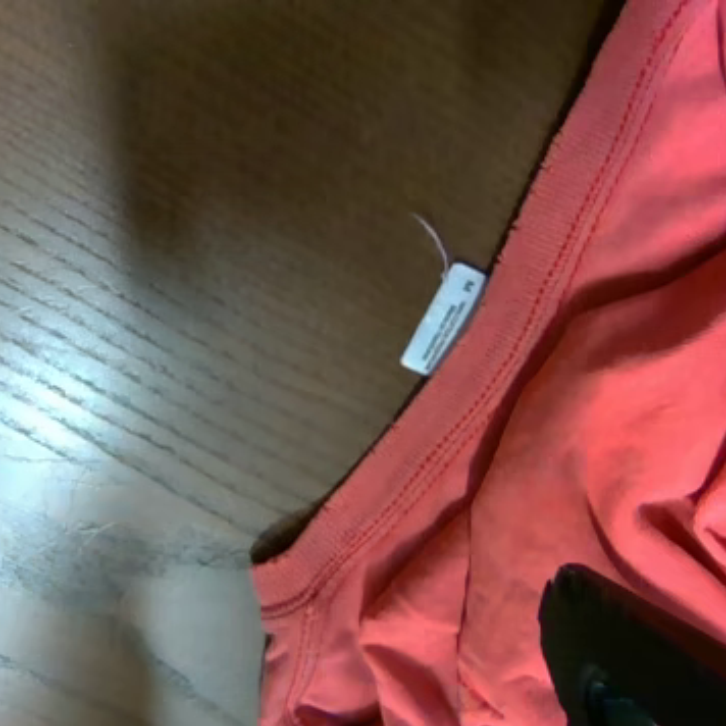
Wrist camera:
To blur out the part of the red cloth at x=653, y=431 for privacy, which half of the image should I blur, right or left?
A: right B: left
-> A: right
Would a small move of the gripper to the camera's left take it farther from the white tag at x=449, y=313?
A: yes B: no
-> A: yes
